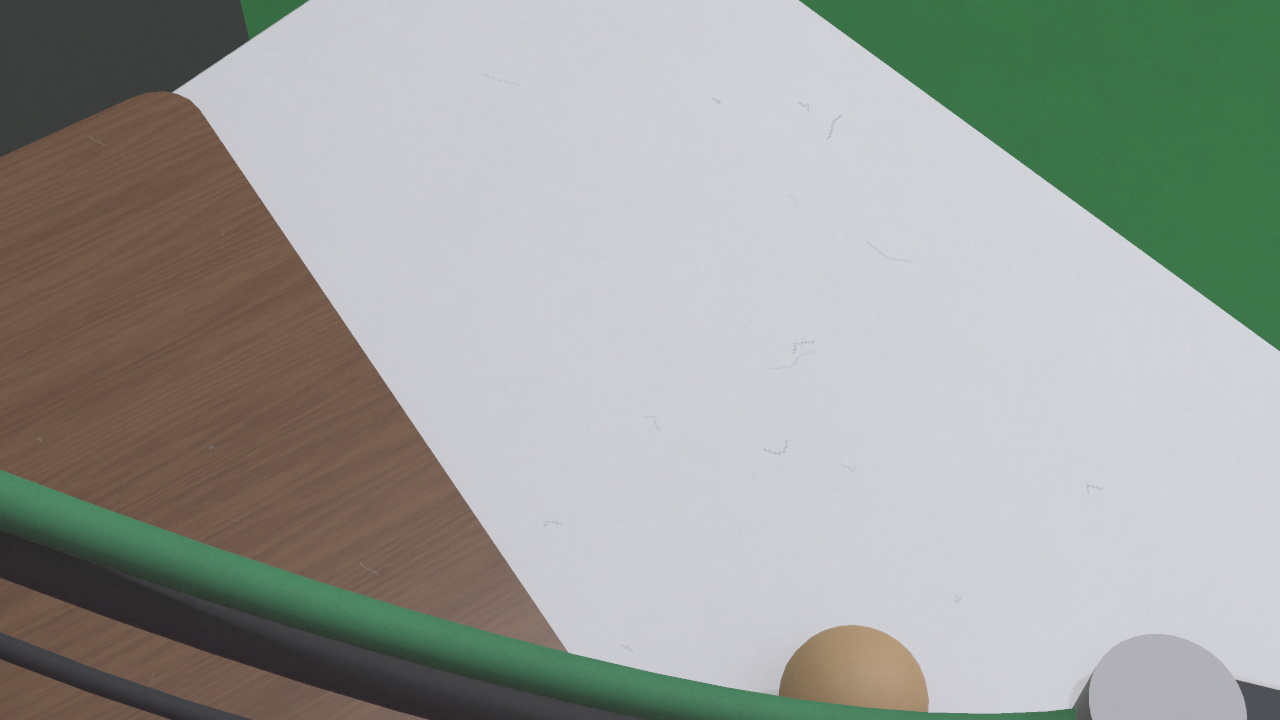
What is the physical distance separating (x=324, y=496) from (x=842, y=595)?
0.153 meters

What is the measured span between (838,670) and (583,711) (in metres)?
0.164

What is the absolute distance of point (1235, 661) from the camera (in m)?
0.532

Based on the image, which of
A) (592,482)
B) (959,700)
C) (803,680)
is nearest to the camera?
(803,680)

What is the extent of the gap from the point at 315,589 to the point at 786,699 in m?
0.087

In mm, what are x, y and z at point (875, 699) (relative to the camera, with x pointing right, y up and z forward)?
(60, -87, 483)

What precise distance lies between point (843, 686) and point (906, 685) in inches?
0.68

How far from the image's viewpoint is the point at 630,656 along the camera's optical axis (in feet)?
1.736

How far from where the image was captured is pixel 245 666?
52.4 cm

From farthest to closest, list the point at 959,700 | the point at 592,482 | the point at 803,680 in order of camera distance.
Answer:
1. the point at 592,482
2. the point at 959,700
3. the point at 803,680

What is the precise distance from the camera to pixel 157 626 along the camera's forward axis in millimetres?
297

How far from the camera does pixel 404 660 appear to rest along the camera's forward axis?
1.053 feet

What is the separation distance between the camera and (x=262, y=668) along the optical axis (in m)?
0.310

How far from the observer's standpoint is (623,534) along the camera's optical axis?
549mm

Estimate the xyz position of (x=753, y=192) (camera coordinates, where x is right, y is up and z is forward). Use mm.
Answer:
(37, 55, 616)

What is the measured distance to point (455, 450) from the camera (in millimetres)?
563

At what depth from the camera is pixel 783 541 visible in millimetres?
549

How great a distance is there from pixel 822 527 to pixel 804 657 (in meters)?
0.064

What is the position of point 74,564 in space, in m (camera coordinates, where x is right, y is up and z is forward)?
(-0.086, -0.031, 0.287)

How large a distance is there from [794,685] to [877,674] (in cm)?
2.2

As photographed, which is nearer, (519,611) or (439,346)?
(519,611)
